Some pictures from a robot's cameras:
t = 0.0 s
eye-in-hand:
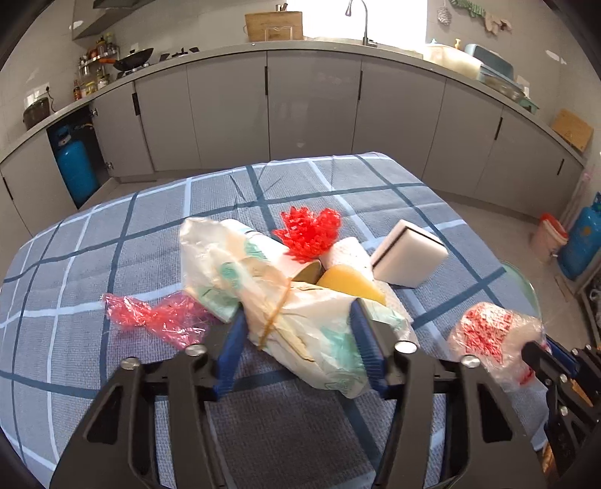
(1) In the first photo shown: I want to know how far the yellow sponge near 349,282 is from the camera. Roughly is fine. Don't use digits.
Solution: seventeen centimetres
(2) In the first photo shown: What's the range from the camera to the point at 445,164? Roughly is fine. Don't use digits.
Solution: one hundred four centimetres
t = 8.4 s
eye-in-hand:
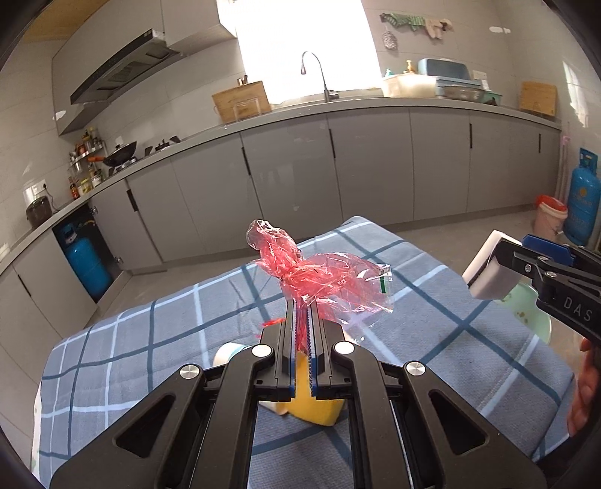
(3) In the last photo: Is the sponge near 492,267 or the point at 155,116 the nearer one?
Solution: the sponge near 492,267
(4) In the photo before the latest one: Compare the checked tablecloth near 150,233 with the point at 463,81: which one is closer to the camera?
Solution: the checked tablecloth near 150,233
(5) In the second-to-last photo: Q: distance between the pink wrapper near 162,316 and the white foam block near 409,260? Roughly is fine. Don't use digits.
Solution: twenty-one centimetres
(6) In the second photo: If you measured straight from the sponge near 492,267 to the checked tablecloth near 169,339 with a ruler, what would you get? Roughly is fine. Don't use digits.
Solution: forty-three centimetres
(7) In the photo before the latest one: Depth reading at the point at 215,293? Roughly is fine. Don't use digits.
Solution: twelve centimetres
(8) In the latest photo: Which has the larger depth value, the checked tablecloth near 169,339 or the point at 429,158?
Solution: the point at 429,158
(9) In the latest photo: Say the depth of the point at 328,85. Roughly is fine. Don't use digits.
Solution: one hundred thirty-two centimetres
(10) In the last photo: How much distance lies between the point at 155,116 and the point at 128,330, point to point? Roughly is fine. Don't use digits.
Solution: one hundred eighty centimetres
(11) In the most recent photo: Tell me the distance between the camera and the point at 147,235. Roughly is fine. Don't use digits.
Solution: one hundred thirty-two centimetres
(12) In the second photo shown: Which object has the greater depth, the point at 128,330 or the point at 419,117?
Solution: the point at 419,117
